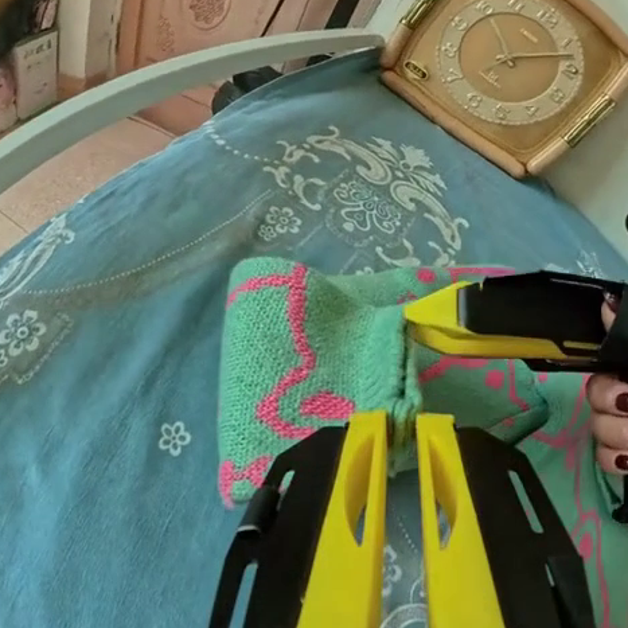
- How far into the scene is the blue patterned bedspread near (61, 418), counting from the camera? Measure in mm. A rough figure will do.
- 277 millimetres
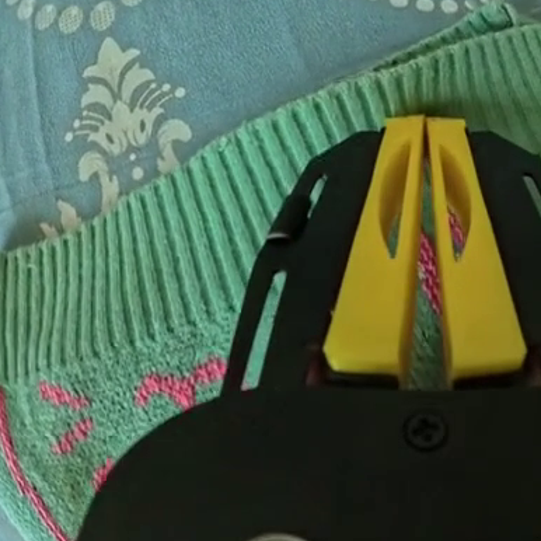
- How far into the scene is the spot at (245, 32), counting from the camera? Measure in mm. A rough figure will do.
- 221 millimetres
